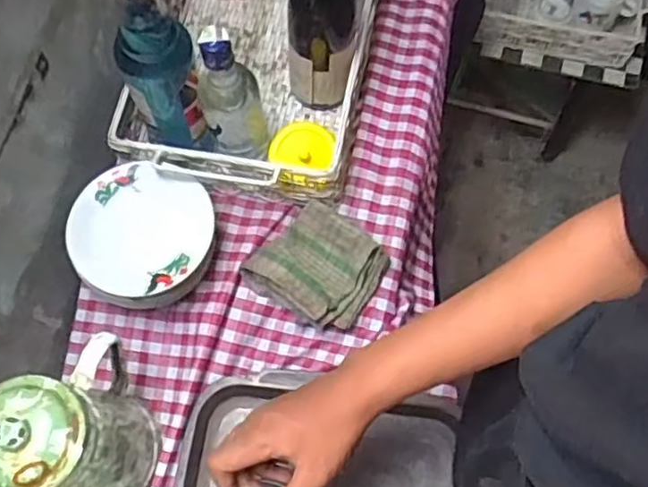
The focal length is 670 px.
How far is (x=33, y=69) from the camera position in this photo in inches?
24.06

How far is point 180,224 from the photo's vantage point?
70.1cm

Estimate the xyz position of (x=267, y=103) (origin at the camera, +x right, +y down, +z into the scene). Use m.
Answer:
(-0.069, -0.171, 0.825)

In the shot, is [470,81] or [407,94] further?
[470,81]

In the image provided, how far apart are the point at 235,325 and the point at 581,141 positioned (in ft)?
3.968

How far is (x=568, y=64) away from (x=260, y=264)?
2.831ft

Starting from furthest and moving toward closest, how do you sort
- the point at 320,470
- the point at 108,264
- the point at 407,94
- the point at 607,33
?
the point at 607,33 → the point at 407,94 → the point at 108,264 → the point at 320,470

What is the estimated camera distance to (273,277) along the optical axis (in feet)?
2.310

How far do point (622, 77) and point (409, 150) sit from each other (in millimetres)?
681

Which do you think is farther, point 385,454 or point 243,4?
point 243,4

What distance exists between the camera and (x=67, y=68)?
0.668 m

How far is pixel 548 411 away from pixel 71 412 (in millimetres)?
360

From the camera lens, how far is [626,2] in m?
1.244

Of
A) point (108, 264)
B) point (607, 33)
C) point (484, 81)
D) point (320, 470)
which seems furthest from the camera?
point (484, 81)

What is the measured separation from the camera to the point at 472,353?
486 millimetres

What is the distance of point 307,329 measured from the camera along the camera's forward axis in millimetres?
721

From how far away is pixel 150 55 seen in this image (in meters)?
0.626

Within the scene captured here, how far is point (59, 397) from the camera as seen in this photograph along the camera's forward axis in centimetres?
53.5

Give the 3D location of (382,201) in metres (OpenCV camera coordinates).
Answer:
(0.066, -0.047, 0.769)

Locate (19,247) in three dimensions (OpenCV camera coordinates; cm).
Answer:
(-29.4, 0.4, 64.6)

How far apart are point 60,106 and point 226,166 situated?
0.573ft

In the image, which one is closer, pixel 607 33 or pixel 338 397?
pixel 338 397

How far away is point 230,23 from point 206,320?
0.406 metres
